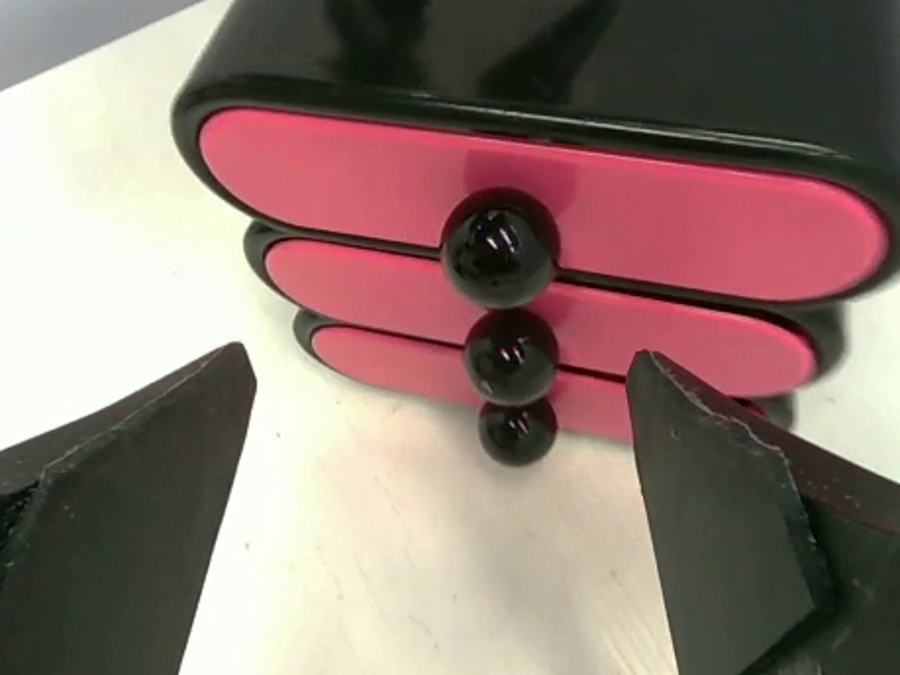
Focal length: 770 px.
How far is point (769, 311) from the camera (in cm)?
21.3
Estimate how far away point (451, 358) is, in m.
0.28
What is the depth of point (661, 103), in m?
0.17
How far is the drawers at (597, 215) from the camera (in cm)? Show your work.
True span ≈ 17.7 cm
Endpoints: (212, 167), (883, 251)
Span in pixels = √((883 − 212)² + (251 − 167)²) = 676 px
Depth = focal length × true span ÷ span in pixels = 770 × 17.7 ÷ 676 = 20.2 cm
